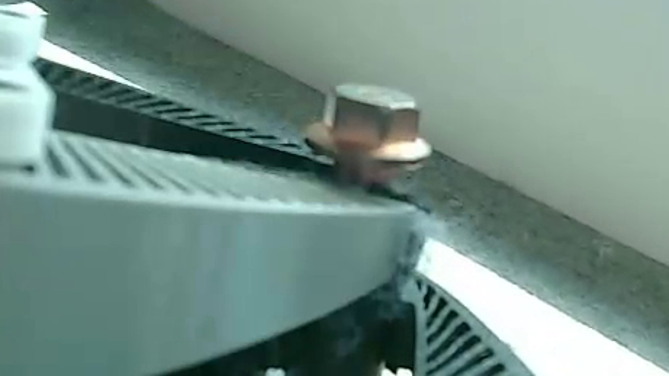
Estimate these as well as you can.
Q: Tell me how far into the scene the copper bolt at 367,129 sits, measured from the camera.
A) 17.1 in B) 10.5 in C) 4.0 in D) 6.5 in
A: C
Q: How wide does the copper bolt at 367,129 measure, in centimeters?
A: 1.8 cm.
